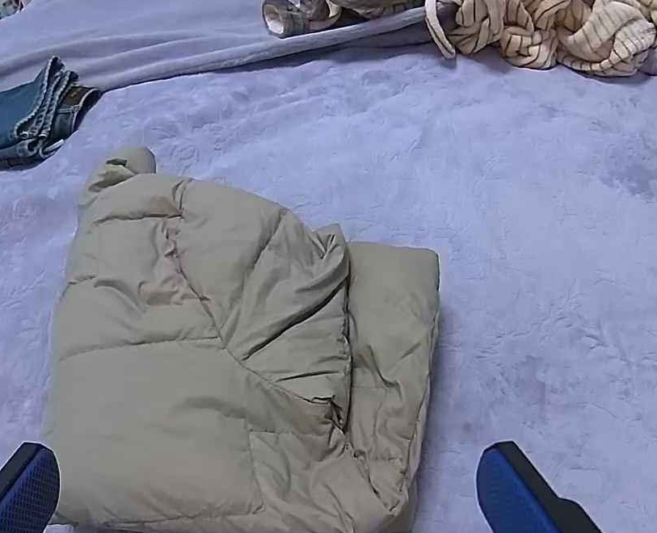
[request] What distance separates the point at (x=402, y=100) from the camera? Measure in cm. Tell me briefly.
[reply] The camera is separated from the point at (x=402, y=100) by 65.6 cm.
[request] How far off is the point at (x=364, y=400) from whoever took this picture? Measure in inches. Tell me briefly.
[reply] Measured from the camera, the point at (x=364, y=400) is 13.0 in away.
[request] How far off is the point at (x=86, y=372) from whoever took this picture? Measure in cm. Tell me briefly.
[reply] The point at (x=86, y=372) is at a depth of 31.5 cm.
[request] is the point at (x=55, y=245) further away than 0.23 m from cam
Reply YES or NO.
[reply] YES.
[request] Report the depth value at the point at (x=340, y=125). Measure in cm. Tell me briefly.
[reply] In camera coordinates, the point at (x=340, y=125) has a depth of 62.2 cm.
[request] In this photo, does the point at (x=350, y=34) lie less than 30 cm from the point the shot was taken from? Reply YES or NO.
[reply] NO.
